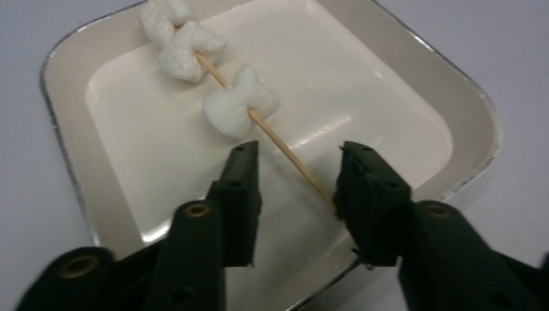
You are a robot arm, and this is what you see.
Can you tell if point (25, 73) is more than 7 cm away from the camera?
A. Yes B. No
A.
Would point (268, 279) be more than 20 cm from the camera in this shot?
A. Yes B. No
B.
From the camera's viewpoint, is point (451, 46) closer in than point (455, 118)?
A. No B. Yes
A.
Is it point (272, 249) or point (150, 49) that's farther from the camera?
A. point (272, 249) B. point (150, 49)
B.
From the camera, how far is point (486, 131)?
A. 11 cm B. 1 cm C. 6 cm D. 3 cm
A.
